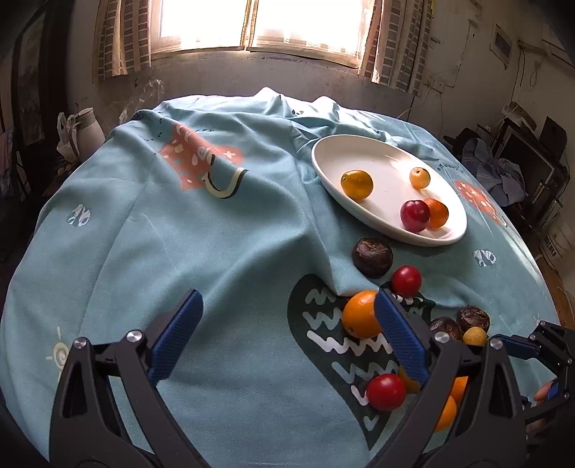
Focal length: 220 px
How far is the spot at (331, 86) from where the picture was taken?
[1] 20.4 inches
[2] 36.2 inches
2
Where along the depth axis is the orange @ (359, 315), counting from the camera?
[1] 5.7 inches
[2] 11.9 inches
1
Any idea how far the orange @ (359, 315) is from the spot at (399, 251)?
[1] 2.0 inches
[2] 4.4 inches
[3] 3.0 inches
2
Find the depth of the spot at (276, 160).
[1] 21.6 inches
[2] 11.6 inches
2
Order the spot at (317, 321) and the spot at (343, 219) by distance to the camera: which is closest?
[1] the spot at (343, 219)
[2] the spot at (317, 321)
2
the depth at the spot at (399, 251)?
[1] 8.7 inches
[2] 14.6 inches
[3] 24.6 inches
1
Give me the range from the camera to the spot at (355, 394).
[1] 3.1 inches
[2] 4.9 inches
2
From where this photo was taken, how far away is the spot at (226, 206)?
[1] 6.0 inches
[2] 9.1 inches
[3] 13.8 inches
2
